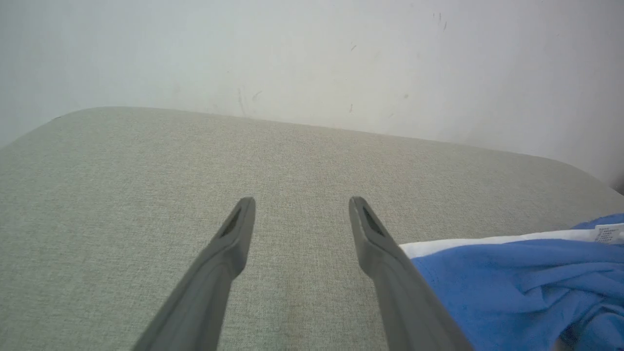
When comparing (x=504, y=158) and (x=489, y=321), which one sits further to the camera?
(x=504, y=158)

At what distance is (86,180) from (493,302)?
384 mm

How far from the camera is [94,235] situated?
0.622 feet

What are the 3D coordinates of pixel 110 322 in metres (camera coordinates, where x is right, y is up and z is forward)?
(-0.127, -0.098, 0.146)

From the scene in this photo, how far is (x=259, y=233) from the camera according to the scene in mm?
208

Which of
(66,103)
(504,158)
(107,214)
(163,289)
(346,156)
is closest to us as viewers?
(163,289)

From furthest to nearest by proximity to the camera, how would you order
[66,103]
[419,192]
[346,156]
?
1. [66,103]
2. [346,156]
3. [419,192]

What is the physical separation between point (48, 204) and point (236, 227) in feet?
0.815

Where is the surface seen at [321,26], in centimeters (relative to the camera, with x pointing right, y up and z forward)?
(2.1, 28.7, 48.5)

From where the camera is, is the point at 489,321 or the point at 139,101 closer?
the point at 489,321

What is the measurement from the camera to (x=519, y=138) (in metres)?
0.664

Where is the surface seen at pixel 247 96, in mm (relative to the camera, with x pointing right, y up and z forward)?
(-147, 168, 563)

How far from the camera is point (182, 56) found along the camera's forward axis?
1.657 feet

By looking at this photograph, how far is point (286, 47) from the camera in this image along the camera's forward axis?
1.657ft

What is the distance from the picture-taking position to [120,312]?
0.151 metres

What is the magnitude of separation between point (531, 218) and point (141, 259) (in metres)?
0.407

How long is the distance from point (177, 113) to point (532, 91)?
811 mm

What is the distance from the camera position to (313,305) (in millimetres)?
169

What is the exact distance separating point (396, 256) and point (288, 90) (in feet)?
1.756

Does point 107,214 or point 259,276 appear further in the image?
point 107,214

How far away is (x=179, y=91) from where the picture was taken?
54.8cm

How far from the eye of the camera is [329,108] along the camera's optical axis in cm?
59.1

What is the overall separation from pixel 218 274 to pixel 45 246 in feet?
0.705
